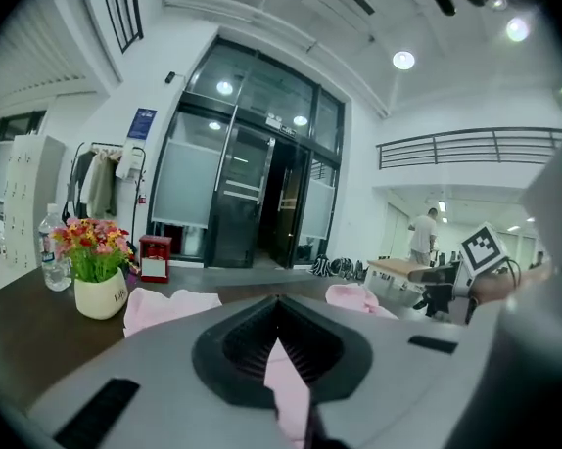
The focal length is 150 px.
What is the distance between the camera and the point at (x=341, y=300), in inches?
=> Along the camera's viewing axis, the point at (x=341, y=300) is 17.7 in out.
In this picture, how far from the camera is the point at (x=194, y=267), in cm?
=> The depth of the point at (x=194, y=267) is 206.6 cm.
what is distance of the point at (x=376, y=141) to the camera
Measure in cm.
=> The estimated depth of the point at (x=376, y=141) from the camera is 364.3 cm.
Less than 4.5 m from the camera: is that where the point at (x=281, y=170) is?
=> Yes
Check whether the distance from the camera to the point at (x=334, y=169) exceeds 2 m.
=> Yes
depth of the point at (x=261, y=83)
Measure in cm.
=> Relative to the camera, the point at (x=261, y=83) sits at a depth of 228.4 cm.
